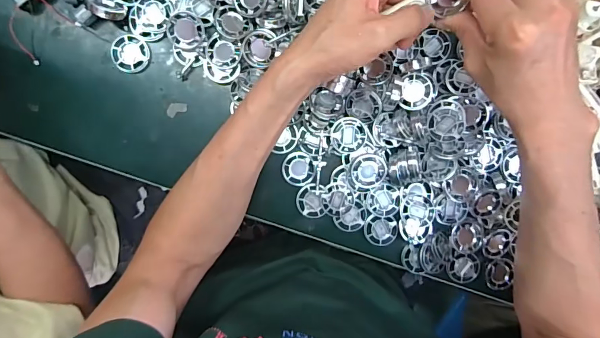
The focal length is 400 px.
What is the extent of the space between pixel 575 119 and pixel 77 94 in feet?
1.621

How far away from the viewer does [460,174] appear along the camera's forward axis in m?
0.449

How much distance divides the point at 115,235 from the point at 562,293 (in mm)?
592

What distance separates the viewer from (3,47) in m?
0.427

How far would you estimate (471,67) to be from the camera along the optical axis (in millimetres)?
338

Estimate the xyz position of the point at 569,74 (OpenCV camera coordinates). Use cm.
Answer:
(20.5, -7.2, 30.3)

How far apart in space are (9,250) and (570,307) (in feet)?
1.760

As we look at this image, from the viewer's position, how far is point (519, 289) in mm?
416

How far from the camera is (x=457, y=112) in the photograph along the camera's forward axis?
0.433 meters

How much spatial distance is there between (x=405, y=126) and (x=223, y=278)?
27.8 cm

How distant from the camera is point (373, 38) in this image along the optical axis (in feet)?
1.025

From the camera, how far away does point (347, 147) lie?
0.448 m

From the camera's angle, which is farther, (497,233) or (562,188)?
(497,233)

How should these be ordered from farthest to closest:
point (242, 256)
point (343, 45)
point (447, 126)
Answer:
point (242, 256) → point (447, 126) → point (343, 45)

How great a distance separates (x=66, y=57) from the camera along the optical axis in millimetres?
446

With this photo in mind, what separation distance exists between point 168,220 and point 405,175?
0.257m

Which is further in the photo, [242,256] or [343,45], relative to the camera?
[242,256]

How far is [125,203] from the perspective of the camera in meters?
0.632

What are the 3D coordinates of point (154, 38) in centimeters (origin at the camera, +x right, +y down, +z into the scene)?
(-16.1, -14.4, 44.1)

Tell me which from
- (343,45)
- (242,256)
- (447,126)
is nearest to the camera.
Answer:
(343,45)

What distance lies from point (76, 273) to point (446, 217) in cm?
42.3

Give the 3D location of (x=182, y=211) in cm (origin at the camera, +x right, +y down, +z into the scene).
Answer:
(-11.4, 4.2, 38.9)

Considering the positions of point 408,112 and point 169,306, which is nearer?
point 169,306
